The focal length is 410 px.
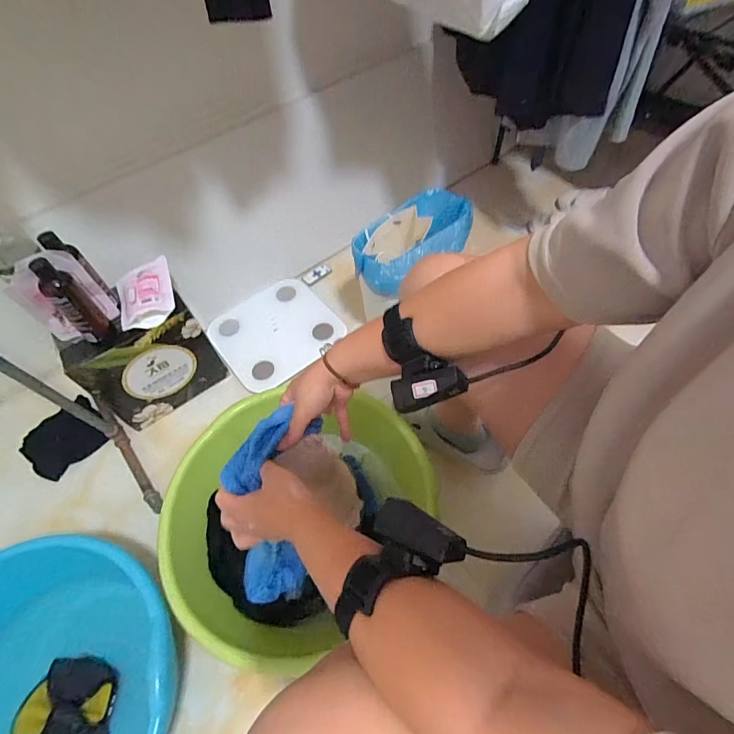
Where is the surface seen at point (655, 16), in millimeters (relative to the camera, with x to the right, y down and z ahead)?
(503, -610, 711)

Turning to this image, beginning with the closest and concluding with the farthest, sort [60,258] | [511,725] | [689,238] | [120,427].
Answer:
1. [511,725]
2. [689,238]
3. [60,258]
4. [120,427]

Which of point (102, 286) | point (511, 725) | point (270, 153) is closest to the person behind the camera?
point (511, 725)

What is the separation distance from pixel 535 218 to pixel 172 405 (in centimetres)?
117.6

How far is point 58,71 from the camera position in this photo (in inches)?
27.43

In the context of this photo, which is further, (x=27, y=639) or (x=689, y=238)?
(x=27, y=639)

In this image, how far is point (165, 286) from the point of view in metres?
0.83

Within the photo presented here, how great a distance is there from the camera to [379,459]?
86.4 centimetres

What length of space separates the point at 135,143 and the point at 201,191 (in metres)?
0.20

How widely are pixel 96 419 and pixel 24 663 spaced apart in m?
0.43

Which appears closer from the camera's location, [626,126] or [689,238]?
[689,238]

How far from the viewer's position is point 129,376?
845 millimetres

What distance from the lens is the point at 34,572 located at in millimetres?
688

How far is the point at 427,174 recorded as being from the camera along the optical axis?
1.44m

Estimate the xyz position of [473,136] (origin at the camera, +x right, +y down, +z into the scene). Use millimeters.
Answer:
(350, -754, 1336)

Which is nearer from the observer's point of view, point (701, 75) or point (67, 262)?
point (67, 262)

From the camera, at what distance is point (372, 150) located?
1.26 metres

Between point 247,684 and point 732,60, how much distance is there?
5.256ft

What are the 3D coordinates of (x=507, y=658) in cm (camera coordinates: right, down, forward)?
(8.1, 16.9, 23.6)

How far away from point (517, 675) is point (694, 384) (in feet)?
0.61

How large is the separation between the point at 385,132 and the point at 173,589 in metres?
1.25

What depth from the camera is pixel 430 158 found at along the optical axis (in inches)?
54.51

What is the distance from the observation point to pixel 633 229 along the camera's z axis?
247mm
